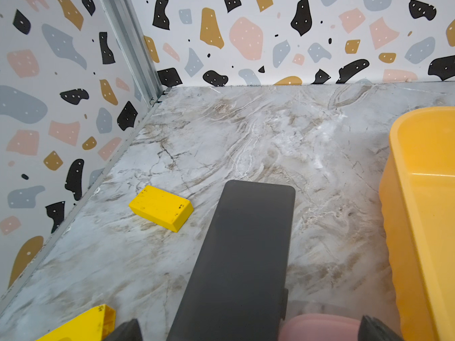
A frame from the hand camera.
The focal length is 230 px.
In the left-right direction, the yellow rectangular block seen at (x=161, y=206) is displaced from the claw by 89 millimetres to the left.
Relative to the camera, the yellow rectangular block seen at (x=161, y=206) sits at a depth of 226 millimetres.
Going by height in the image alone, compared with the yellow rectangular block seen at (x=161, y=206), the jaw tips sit lower.
